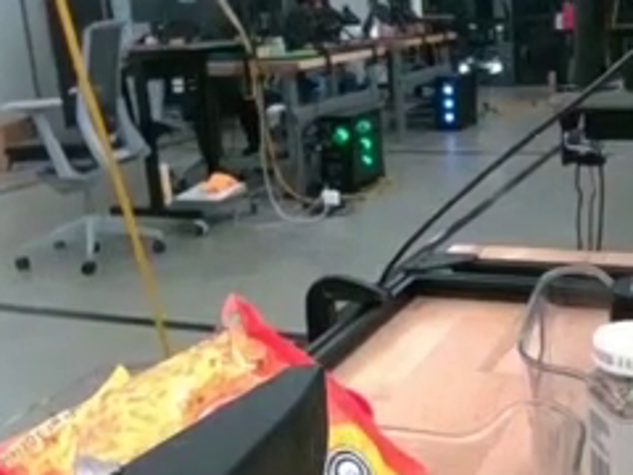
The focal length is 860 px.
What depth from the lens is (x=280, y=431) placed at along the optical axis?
0.293 feet

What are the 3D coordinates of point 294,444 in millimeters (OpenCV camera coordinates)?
(-2, 22, 92)

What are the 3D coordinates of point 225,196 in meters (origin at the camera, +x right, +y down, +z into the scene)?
(-0.413, -0.195, 4.204)

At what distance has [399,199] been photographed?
4384 millimetres

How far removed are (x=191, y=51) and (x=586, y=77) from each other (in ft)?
10.324

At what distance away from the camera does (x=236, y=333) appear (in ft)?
1.177

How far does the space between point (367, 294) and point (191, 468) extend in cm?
69.2

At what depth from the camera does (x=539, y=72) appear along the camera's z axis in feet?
17.834

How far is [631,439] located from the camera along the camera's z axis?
38.8cm

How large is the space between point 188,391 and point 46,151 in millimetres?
3689

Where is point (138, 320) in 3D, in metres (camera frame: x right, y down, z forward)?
(-0.616, 0.296, 3.188)

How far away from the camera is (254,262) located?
362.6 cm

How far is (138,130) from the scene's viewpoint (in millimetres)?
3984

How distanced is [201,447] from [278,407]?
0.039ft

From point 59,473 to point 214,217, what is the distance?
398.3 centimetres

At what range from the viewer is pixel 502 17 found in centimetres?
541.7

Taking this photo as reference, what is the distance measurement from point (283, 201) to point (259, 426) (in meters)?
4.357

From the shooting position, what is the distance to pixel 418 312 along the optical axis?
781 millimetres
